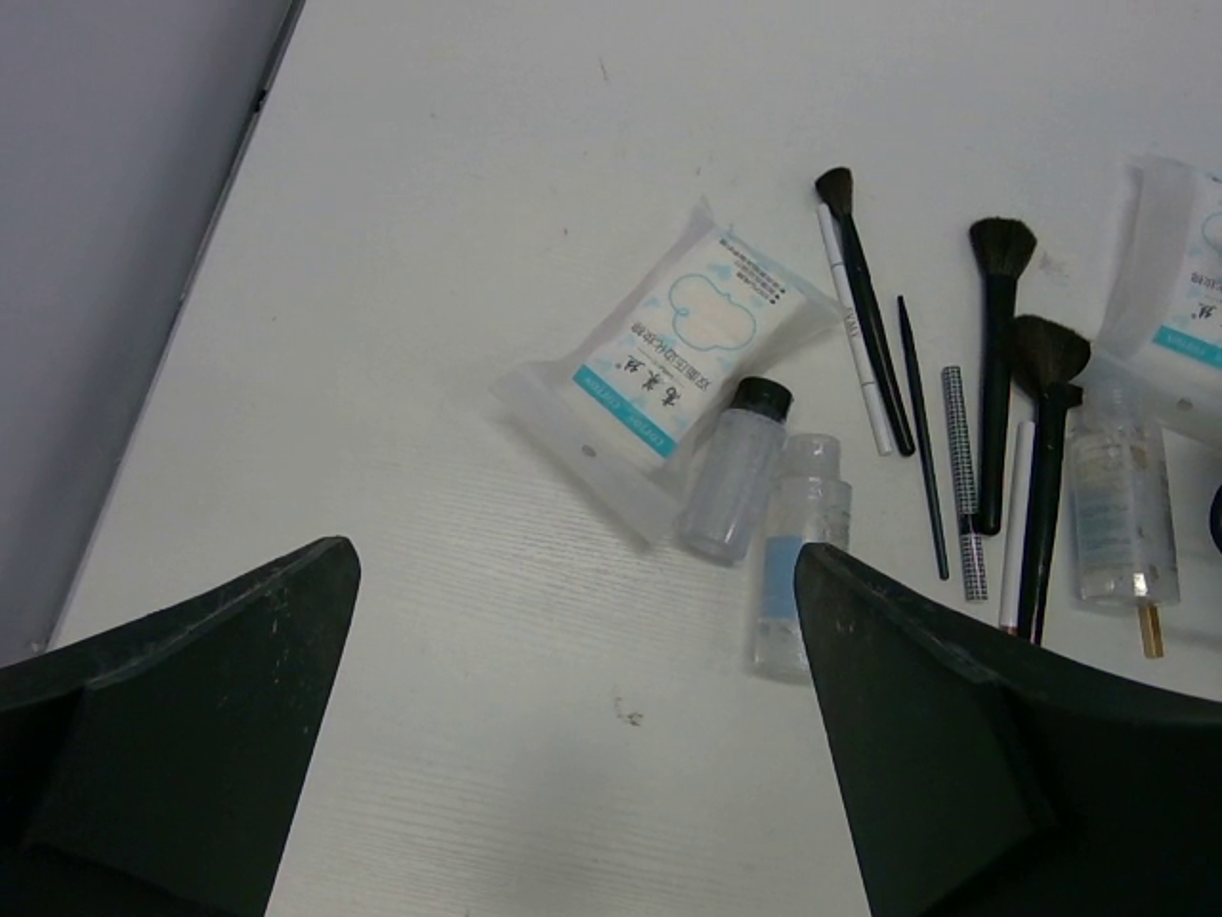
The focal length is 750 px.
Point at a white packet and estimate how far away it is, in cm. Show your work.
Location: (621, 409)
Opposite edges: (572, 469), (751, 248)
Size in the image = √((751 − 572)² + (469 − 248)²) = 284 px
Real size ≈ 14.8 cm
Distance from the camera = focal length × real size / size in the image = 750 × 14.8 / 284 = 39.1 cm
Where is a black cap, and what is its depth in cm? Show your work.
Location: (757, 396)
Opposite edges: (737, 390), (790, 406)
Size in the image = √((790 − 737)² + (406 − 390)²) = 55 px
Real size ≈ 2.8 cm
Distance from the camera = focal length × real size / size in the image = 750 × 2.8 / 55 = 38.2 cm
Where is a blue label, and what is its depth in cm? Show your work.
Location: (587, 381)
Opposite edges: (577, 371), (671, 452)
Size in the image = √((671 − 577)² + (452 − 371)²) = 124 px
Real size ≈ 6.1 cm
Distance from the camera = focal length × real size / size in the image = 750 × 6.1 / 124 = 36.9 cm
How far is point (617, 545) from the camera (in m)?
0.386
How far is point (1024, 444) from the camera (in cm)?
40.4
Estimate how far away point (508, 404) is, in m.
0.381
